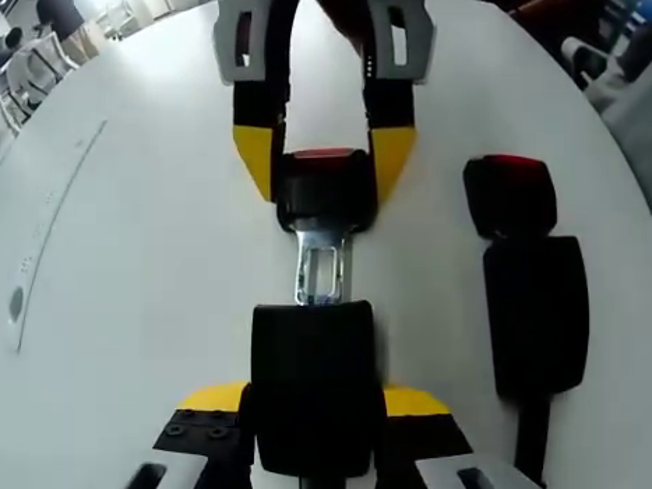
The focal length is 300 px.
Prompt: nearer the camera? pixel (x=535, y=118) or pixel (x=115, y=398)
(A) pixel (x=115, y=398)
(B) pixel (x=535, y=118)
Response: (A) pixel (x=115, y=398)

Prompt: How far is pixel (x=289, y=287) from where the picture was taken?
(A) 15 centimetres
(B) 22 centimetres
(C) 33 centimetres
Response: (A) 15 centimetres

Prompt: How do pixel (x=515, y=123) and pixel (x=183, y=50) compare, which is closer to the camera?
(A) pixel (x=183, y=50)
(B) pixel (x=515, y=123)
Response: (B) pixel (x=515, y=123)

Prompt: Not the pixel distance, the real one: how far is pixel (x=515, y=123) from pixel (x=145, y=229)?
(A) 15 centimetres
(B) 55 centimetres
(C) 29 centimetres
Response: (C) 29 centimetres

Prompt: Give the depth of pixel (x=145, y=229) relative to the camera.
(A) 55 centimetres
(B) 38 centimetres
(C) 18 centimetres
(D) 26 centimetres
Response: (C) 18 centimetres

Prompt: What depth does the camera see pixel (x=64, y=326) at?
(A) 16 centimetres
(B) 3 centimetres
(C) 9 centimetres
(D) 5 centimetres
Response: (A) 16 centimetres

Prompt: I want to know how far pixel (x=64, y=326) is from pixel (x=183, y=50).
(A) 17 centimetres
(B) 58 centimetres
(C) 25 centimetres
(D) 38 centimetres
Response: (D) 38 centimetres

